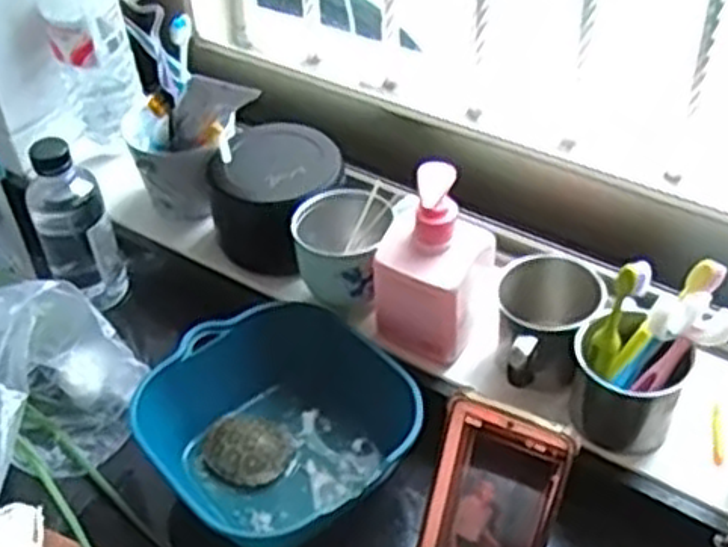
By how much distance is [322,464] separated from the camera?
696mm

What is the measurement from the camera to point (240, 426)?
0.694 metres

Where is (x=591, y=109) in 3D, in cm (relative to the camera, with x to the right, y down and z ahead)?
(21.3, -15.4, 89.4)

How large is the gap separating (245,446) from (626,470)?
0.269 m

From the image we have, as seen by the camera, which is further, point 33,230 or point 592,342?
point 33,230

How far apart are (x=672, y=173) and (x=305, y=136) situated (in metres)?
0.350

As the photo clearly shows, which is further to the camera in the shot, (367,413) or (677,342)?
(367,413)

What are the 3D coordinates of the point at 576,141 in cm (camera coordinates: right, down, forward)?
(20.5, -12.8, 91.9)

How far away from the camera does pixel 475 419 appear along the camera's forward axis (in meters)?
0.561

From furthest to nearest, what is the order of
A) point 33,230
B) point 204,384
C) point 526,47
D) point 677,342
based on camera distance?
point 526,47 → point 33,230 → point 204,384 → point 677,342

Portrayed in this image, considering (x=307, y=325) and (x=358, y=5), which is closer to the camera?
(x=307, y=325)

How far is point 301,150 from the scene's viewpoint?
0.766m

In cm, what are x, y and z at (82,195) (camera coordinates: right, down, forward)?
(-23.3, -6.4, 76.6)

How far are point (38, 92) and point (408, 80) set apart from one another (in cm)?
38.4

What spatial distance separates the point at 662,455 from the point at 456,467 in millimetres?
160

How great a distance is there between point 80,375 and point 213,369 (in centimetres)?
10.7

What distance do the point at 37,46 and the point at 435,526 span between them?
1.848ft

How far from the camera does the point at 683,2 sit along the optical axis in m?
0.784

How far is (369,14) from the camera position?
3.211ft

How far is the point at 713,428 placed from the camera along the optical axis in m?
0.658

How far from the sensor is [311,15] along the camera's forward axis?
1040 millimetres

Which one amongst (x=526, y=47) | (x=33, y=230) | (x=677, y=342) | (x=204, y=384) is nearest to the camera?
(x=677, y=342)

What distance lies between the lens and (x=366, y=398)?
2.428ft
